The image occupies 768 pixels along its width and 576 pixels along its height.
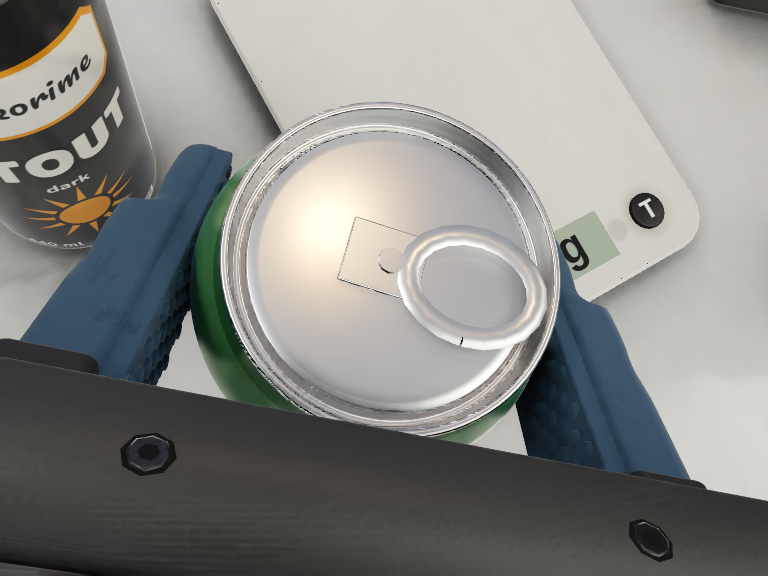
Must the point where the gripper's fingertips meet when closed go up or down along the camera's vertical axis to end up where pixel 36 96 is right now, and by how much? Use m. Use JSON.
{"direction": "up", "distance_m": 0.032}

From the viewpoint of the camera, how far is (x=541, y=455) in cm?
11.1

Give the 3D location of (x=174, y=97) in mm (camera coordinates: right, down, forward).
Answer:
(-96, -87, 292)

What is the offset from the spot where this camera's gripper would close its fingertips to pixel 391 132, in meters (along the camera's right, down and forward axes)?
(0.005, -0.011, -0.043)

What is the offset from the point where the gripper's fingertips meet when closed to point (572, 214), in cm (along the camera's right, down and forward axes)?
(9.2, -1.9, 14.8)

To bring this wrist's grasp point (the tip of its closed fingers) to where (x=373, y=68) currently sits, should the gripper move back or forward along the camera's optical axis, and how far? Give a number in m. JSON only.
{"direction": "forward", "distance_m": 0.145}

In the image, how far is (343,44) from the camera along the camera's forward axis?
29.6 centimetres

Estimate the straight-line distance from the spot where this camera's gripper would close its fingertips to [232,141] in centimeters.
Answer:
16.4

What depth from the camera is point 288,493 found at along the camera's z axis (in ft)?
0.19

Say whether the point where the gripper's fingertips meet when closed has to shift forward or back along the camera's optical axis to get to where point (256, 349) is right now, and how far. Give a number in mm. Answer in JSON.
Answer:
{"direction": "back", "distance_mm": 55}

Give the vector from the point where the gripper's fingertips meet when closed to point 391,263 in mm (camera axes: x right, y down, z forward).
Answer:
(5, 11, -51)

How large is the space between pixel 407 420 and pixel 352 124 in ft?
0.17

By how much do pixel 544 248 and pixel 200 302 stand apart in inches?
2.28

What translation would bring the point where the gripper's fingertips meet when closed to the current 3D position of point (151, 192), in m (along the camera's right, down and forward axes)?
(-0.092, -0.024, 0.111)

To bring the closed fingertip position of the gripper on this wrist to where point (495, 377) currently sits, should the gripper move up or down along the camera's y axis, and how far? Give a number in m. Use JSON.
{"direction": "down", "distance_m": 0.030}

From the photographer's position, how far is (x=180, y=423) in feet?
0.20

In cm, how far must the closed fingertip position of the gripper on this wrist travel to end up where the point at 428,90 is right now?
16.9

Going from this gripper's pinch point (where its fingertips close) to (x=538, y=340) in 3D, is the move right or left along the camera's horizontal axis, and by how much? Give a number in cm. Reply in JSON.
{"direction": "right", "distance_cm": 2.8}

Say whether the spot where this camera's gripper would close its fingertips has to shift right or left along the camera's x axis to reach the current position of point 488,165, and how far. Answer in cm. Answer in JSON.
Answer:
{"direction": "right", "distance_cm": 2.2}

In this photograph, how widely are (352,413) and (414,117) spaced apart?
1.98 inches
